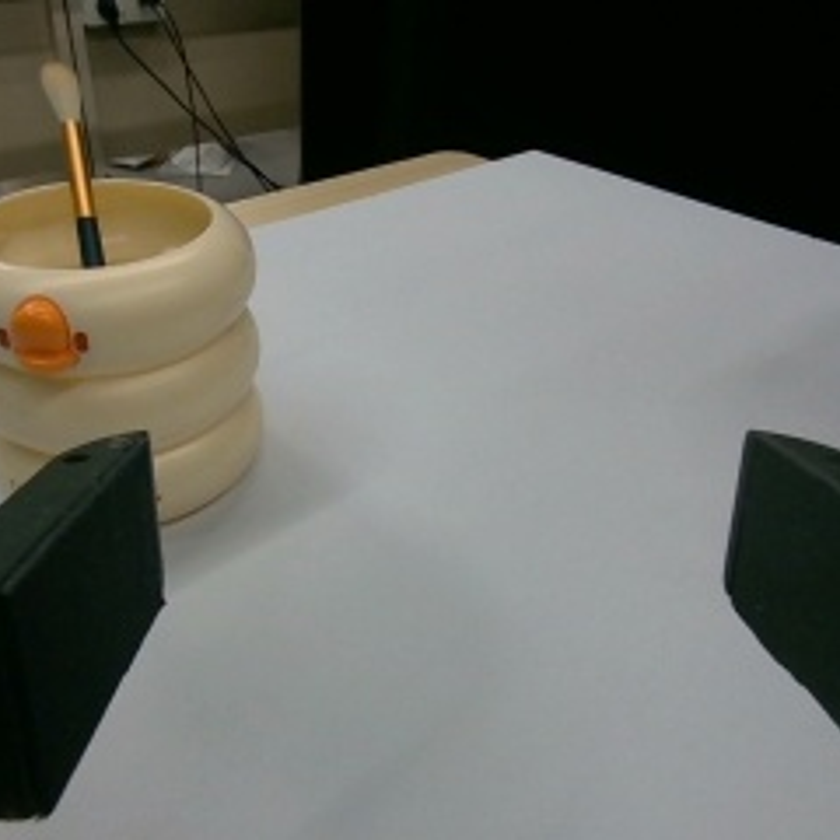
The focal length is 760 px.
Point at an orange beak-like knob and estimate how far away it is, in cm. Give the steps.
Location: (40, 330)
Edges: (15, 309), (72, 366)
Apparent span = sqrt((72 - 15)^2 + (366 - 309)^2) = 81 px
Real span ≈ 2.1 cm
Distance = focal length * real span / apparent span = 760 * 2.1 / 81 = 19.7 cm
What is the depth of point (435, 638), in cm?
24.1
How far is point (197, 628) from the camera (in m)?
0.238
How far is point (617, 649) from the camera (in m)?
0.241
